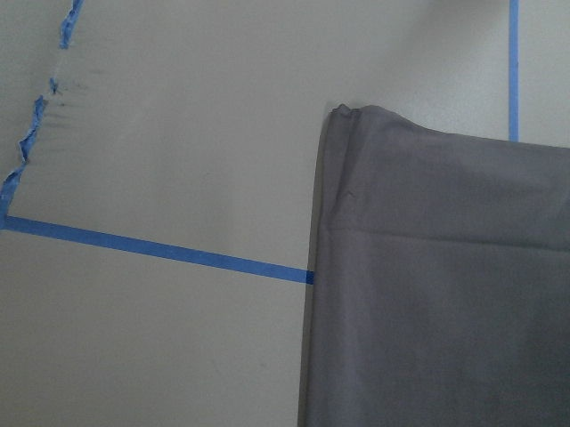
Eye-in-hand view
The camera depth at pixel <374, 371> is 308 mm.
In this image, the depth of the torn tape strip at <36, 124> is roughly 313 mm.
From the viewpoint of this photo, pixel <371, 183> is 343 mm away.
Of the pair pixel <408, 33> and pixel <400, 336>, the one farther out is pixel <408, 33>.
From the viewpoint of this photo, pixel <428, 202> is 350 mm away.
Looking through the camera, pixel <129, 65> is about 337 mm away.
